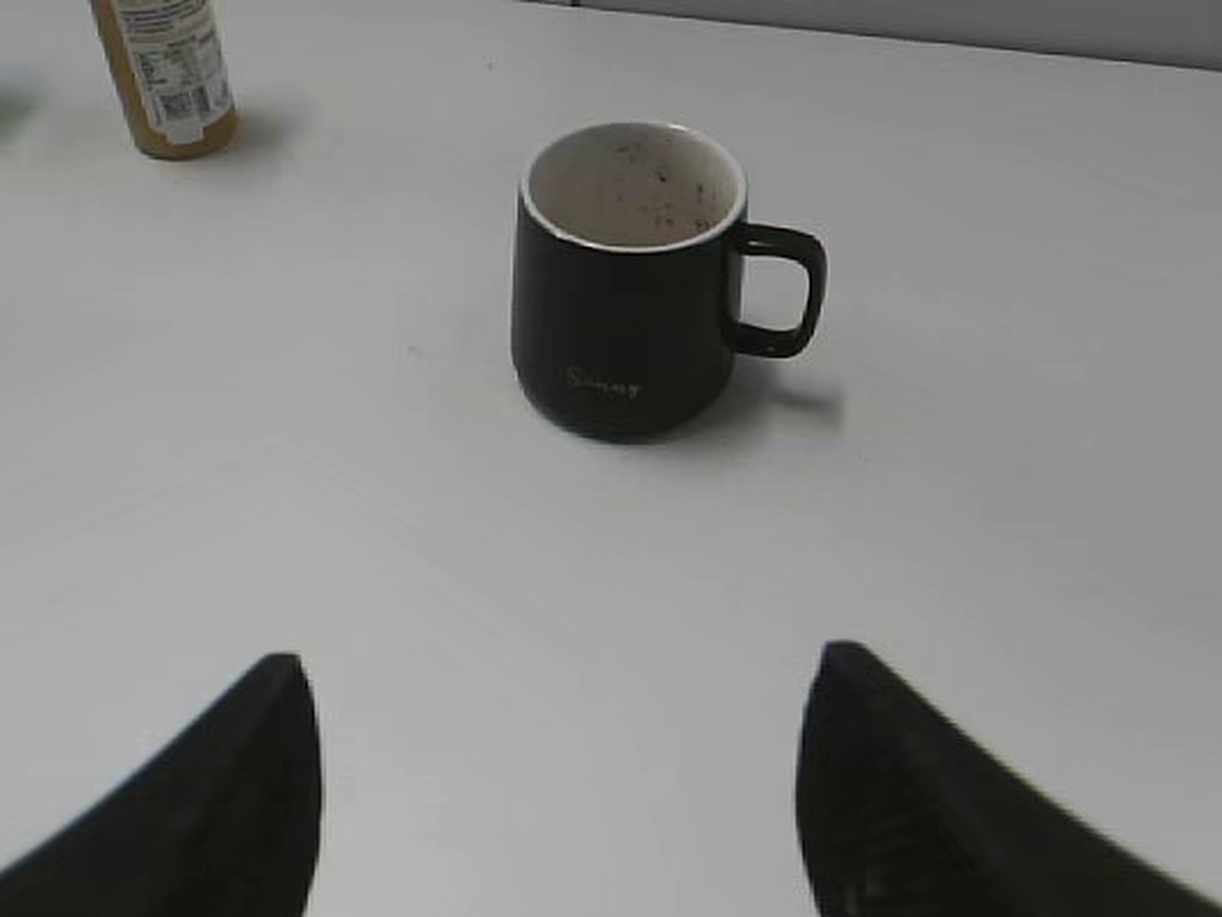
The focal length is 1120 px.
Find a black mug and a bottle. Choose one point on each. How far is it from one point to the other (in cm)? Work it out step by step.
Black mug: at (607, 347), depth ≈ 39.3 cm
Bottle: at (160, 44), depth ≈ 49.4 cm
Offset across the image ≈ 24.2 cm
Depth offset = 49.4 − 39.3 = 10.1 cm
Total distance = √(offset across the image² + depth offset²) = √(24.2² + 10.1²) = 26.2 cm
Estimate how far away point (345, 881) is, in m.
0.32
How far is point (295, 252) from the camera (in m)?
0.50
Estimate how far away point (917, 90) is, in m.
0.58
